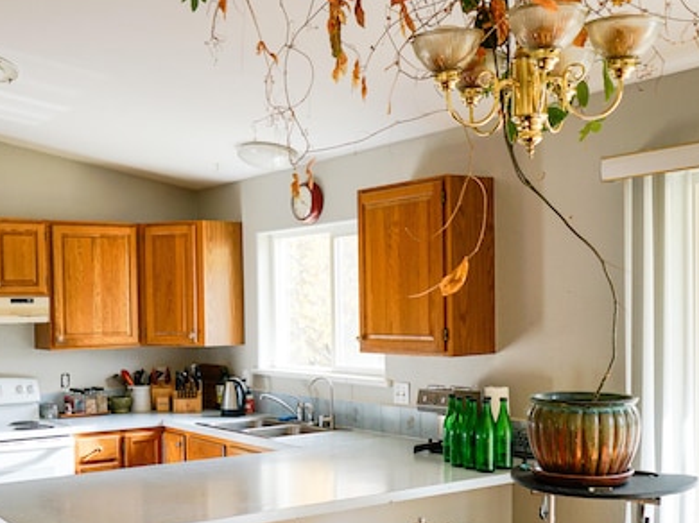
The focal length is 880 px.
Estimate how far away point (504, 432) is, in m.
3.438
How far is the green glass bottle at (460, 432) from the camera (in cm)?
347.5
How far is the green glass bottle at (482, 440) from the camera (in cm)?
338.3
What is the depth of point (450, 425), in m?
3.553
